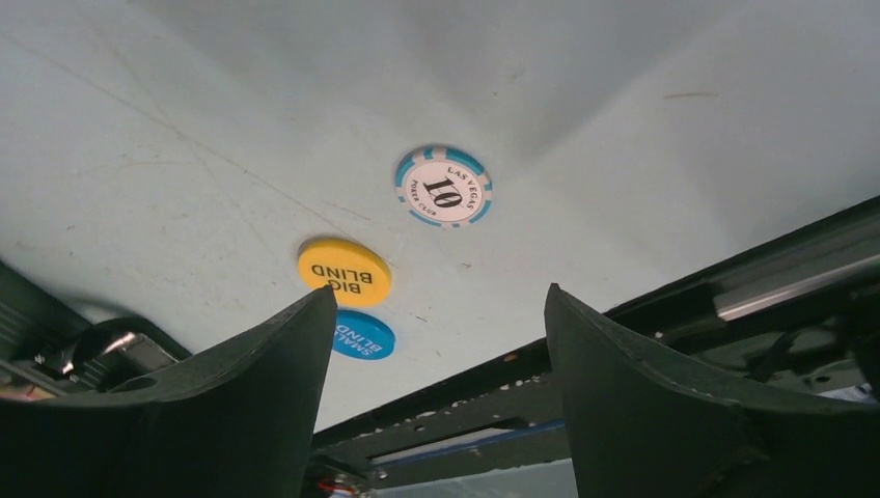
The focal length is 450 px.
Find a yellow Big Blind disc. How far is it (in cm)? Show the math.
Position in the image: (344, 271)
Opposite edges: (300, 249), (390, 294)
Size in the image = √((390 − 300)² + (294 − 249)²) = 101 px
Real size ≈ 5.2 cm
Distance = focal length × real size / size in the image = 450 × 5.2 / 101 = 23.2 cm
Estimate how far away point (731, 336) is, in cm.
21.8
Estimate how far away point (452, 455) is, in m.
0.42
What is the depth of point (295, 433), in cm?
10.9
